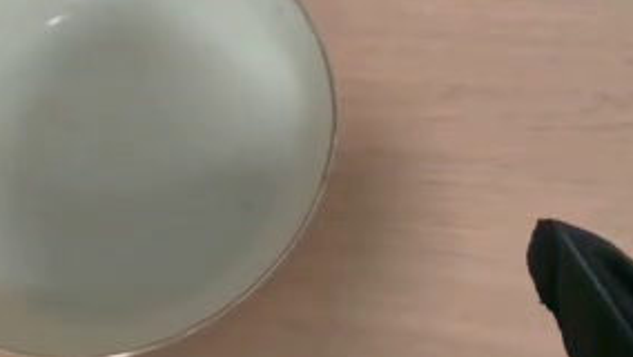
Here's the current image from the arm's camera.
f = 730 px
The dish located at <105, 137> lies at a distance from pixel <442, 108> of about 103 mm.
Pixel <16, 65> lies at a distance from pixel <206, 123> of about 69 mm.
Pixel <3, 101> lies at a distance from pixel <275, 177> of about 94 mm.
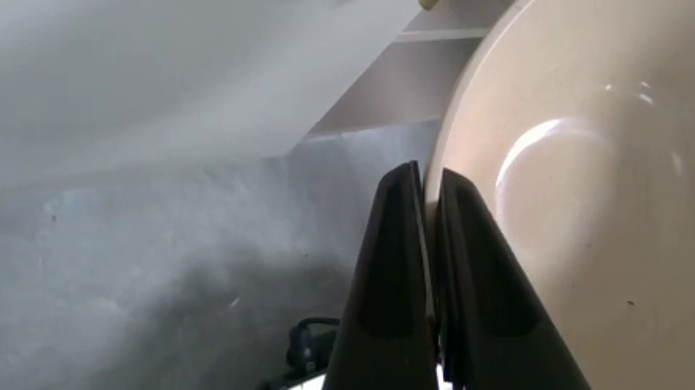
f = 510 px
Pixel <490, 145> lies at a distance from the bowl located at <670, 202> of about 67 mm.
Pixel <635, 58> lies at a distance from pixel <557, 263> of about 67 mm.
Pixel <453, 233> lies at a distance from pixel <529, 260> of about 75 mm.
